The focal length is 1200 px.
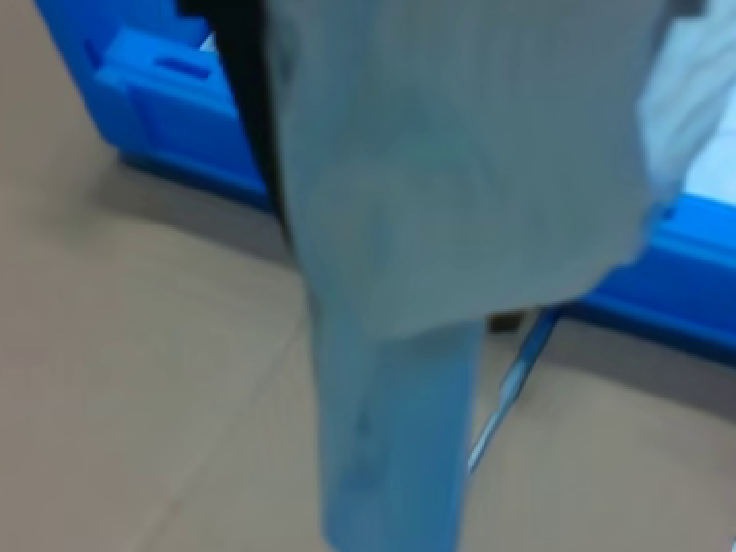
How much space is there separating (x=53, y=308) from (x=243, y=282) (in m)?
0.063

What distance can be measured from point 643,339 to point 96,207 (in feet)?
0.639

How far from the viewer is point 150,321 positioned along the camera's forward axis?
0.391 m

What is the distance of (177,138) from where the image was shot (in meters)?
0.404

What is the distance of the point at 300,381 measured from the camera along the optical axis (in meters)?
0.373

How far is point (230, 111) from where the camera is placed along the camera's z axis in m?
0.375

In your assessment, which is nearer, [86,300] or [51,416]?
[51,416]

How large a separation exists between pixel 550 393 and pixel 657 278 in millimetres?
49

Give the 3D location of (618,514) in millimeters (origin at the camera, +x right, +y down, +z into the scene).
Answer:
(71, 68, 338)

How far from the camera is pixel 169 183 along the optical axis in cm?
43.3

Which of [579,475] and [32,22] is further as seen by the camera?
[32,22]

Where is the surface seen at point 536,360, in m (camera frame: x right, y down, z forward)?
(0.053, 0.027, 0.375)

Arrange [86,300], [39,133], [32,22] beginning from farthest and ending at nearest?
[32,22] → [39,133] → [86,300]

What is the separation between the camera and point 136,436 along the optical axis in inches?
14.23

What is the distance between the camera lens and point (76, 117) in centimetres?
45.9

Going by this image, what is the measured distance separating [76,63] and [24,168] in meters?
0.069

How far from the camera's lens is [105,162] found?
44.2cm

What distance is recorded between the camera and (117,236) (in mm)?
417

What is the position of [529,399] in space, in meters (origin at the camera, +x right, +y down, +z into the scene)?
(0.049, 0.038, 0.365)

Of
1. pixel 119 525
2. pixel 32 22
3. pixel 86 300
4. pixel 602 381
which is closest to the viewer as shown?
pixel 119 525

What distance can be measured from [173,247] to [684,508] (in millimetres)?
189

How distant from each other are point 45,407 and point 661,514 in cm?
18.7

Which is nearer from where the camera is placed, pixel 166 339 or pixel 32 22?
pixel 166 339
